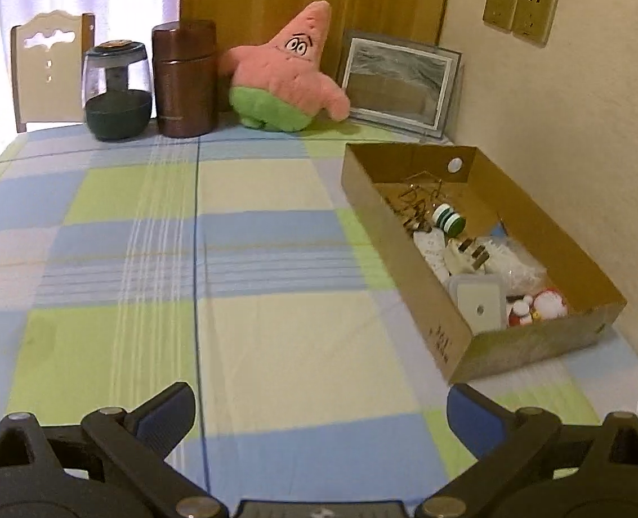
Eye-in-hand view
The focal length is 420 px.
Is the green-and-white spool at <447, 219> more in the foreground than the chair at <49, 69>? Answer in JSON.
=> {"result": true}
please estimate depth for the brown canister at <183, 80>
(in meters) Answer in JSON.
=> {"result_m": 0.613}
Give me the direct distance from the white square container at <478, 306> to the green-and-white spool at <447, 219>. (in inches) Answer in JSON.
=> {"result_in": 6.6}
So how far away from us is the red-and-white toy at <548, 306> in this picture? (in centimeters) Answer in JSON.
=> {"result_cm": 36.7}
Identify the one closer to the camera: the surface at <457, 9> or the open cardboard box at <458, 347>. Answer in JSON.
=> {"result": "open cardboard box at <458, 347>"}
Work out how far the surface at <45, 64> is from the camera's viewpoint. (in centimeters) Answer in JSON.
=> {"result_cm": 105.8}
